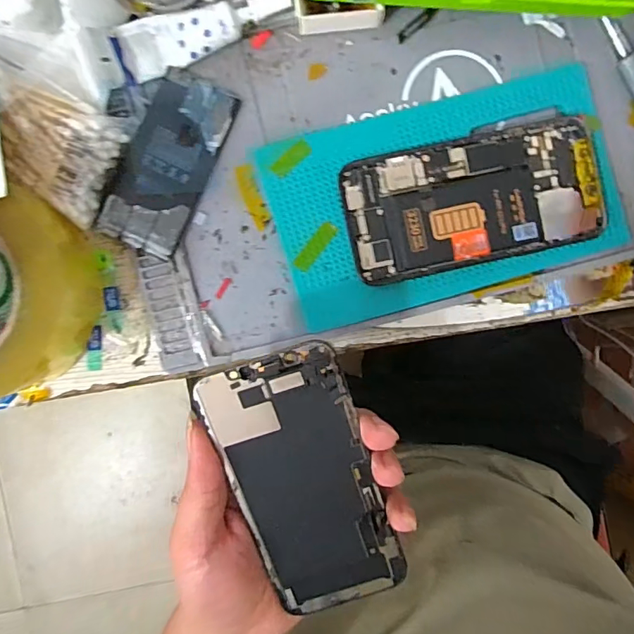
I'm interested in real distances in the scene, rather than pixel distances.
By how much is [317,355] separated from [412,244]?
97mm

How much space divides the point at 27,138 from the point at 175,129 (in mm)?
74

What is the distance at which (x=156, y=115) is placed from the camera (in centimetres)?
27.4

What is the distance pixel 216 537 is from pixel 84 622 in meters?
1.13

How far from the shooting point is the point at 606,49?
0.923 feet

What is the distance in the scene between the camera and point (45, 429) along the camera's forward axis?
3.364ft

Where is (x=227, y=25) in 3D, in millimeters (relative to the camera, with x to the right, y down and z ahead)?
(-48, -158, 264)

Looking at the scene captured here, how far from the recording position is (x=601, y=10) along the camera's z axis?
0.824 feet

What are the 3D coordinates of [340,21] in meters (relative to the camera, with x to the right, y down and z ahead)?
(0.013, -0.167, 0.273)

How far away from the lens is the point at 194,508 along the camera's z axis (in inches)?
9.04

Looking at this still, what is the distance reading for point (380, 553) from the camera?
25.2 cm

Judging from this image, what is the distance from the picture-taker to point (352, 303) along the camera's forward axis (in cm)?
28.1

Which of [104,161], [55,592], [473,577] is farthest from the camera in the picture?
[55,592]

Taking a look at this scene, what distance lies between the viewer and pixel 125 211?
27.2 centimetres

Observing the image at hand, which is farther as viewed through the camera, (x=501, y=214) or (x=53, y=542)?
(x=53, y=542)

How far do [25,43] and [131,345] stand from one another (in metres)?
0.17

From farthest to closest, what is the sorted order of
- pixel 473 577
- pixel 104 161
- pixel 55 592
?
pixel 55 592 → pixel 473 577 → pixel 104 161

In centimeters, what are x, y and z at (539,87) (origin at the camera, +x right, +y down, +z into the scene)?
(13.1, -13.5, 28.3)

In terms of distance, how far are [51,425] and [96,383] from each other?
87.2 cm

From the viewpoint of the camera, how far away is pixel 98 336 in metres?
0.29

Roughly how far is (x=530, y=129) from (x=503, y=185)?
1.42 inches

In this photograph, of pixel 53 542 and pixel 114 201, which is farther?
pixel 53 542
